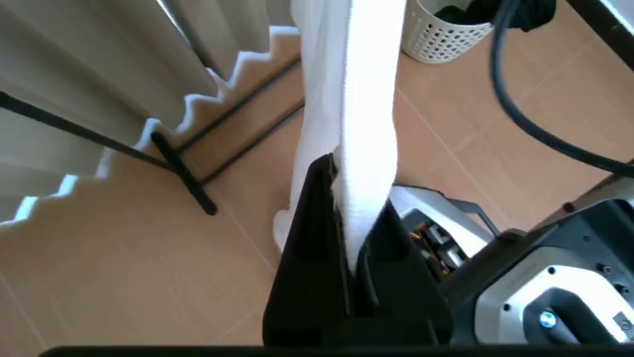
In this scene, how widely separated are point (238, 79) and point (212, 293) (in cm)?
83.9

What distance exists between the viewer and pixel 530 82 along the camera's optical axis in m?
1.322

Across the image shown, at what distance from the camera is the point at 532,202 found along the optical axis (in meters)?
1.236

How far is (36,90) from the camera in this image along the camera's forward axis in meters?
0.770

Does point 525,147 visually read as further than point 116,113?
Yes

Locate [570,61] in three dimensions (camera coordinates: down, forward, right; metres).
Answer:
(-0.488, 1.339, 1.063)

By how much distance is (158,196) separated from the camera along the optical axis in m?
1.257

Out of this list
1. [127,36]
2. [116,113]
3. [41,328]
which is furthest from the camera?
[41,328]

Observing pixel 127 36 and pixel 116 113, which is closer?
pixel 127 36

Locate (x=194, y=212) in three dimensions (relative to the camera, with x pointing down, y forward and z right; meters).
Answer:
(0.130, 1.246, -0.463)

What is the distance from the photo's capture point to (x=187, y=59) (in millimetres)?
1004

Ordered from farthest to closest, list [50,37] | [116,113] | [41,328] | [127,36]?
[41,328], [116,113], [127,36], [50,37]

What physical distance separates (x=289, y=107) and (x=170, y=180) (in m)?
0.549

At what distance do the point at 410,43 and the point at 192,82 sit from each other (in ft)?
2.676

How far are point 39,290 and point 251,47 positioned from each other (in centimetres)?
123.6

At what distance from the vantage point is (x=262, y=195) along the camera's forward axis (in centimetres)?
125.4

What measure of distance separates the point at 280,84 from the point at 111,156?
0.729 meters

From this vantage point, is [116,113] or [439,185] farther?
[439,185]

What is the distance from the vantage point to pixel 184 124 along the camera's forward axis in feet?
4.222

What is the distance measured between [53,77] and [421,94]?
1195 mm

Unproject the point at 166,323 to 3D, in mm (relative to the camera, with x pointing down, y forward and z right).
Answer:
(535, 1188, -547)

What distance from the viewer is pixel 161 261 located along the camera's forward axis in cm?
122.2

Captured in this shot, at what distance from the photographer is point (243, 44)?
122.2 centimetres
